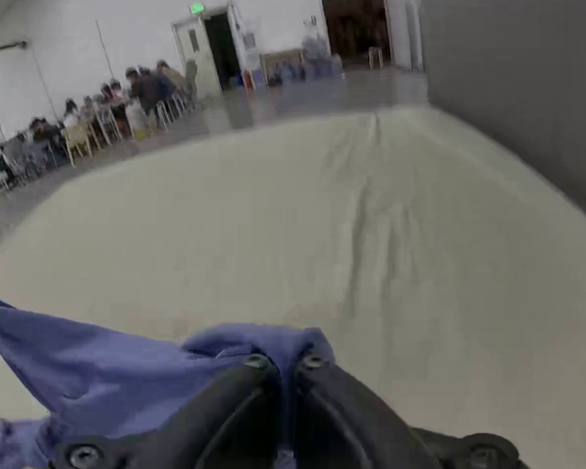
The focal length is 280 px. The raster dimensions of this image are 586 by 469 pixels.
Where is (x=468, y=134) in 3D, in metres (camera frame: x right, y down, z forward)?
(0.555, -0.306, 0.728)

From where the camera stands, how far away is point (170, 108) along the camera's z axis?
177.17 inches

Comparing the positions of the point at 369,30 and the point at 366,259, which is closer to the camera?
the point at 366,259

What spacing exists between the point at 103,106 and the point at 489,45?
226.03 inches

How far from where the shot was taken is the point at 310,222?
1.710ft

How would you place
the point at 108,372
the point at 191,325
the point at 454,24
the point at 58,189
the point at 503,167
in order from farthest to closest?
the point at 58,189 → the point at 454,24 → the point at 503,167 → the point at 191,325 → the point at 108,372

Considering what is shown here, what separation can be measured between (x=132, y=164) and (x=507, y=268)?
1.359 meters

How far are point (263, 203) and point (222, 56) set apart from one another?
268.58 inches

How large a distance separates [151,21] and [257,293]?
7.502 m

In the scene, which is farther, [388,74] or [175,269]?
[388,74]

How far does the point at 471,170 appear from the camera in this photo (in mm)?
566

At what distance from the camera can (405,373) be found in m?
0.274

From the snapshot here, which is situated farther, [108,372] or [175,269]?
[175,269]

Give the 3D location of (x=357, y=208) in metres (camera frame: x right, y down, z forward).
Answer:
(0.126, -0.050, 0.532)

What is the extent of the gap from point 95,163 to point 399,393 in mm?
4987

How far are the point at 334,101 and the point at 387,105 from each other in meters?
0.850

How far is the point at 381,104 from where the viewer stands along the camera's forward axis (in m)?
3.310

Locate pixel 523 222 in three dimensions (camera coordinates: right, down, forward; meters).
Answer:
(0.430, -0.019, 0.404)

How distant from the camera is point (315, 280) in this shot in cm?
41.0

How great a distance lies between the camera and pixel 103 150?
4.313 meters

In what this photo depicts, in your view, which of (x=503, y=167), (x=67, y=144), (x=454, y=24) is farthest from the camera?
(x=67, y=144)

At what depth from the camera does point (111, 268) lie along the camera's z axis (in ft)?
1.701

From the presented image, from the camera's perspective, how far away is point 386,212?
1.653ft
